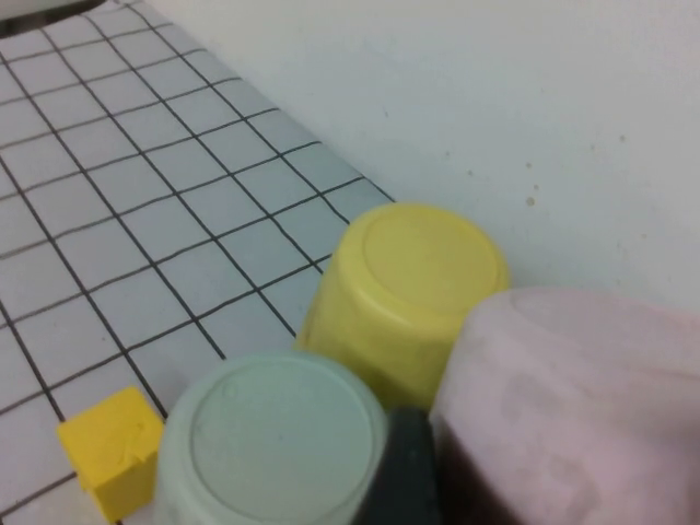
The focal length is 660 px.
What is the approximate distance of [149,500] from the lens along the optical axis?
0.304m

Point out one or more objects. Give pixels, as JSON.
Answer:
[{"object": "pink cup", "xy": [575, 400]}]

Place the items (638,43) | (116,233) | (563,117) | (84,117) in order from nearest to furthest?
(638,43), (563,117), (116,233), (84,117)

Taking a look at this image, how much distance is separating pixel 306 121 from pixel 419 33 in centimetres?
14.9

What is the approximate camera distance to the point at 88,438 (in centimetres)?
28.5

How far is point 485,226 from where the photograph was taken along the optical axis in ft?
1.308

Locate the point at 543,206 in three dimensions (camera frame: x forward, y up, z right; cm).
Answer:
(35.8, 3.5, 10.9)

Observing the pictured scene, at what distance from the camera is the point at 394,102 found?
16.06 inches

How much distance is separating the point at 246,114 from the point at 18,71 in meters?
0.182

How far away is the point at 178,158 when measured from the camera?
47.2 centimetres

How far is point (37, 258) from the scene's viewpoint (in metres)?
0.397

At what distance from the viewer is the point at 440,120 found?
1.267ft

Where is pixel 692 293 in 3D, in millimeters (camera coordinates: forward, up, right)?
(316, -11, 166)

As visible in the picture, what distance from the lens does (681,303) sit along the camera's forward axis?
1.056 feet

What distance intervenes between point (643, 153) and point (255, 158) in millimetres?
271

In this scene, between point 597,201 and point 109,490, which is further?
point 597,201

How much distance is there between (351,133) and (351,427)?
0.311 metres
